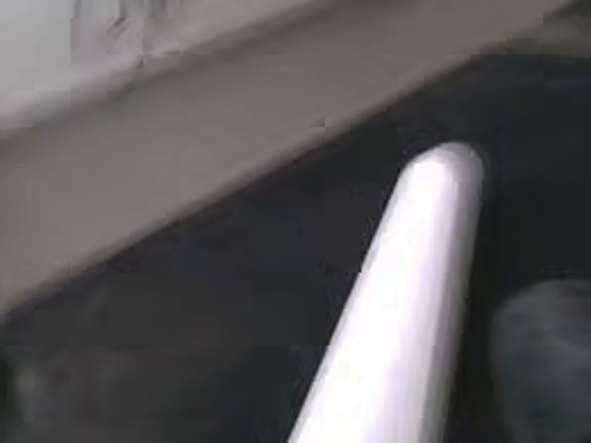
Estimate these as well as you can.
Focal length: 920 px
Out of point (585, 435) and point (251, 414), closest to the camera is point (585, 435).
The distance separating point (548, 139) and point (282, 194) is roughly 0.134 metres.
Point (314, 230) and point (251, 414) sit about 0.095 metres from each other.
Comparing point (201, 214) and point (548, 139), the more distant object is point (548, 139).
Along the camera's viewing axis, point (282, 194) is 0.372 metres out.
